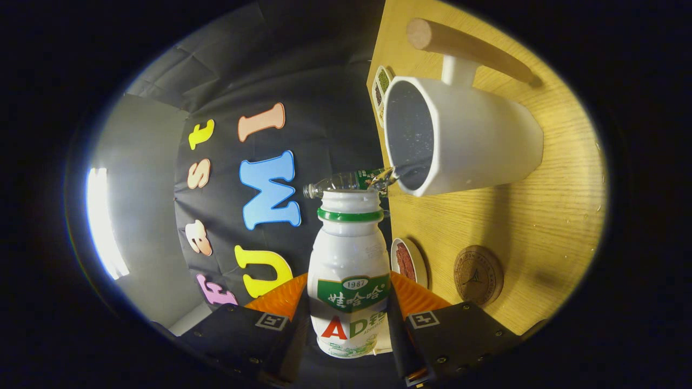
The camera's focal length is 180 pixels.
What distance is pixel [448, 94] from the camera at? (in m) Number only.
0.060

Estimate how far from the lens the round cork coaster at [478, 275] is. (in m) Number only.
0.167

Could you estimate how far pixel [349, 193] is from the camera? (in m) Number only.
0.097

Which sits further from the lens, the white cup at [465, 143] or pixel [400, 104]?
pixel [400, 104]

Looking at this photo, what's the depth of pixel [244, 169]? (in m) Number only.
0.724

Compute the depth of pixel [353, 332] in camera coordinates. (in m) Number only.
0.094

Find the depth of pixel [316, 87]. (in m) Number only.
0.714

